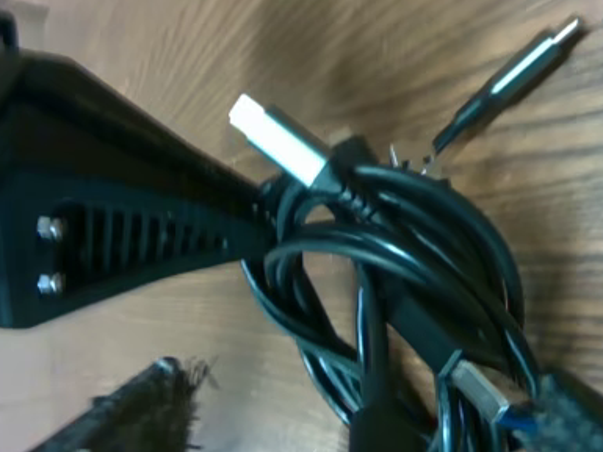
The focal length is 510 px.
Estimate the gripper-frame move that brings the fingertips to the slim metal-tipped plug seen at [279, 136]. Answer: 0.024 metres left, 0.033 metres up, 0.053 metres forward
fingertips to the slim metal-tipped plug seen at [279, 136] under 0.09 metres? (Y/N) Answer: Y
